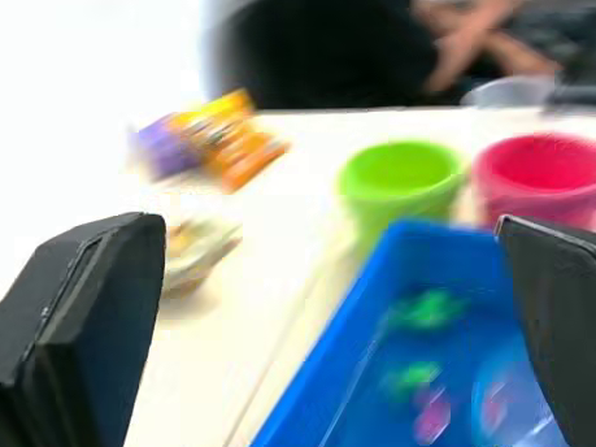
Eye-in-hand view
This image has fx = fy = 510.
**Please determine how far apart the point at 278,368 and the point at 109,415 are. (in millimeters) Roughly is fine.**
Around 362mm.

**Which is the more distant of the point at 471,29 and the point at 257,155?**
The point at 471,29.

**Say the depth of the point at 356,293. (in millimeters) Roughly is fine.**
Around 361mm.

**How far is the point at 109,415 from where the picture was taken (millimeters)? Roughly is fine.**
Around 68mm.

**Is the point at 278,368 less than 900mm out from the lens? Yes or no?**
Yes.

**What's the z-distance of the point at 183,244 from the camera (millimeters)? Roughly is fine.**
Around 534mm.

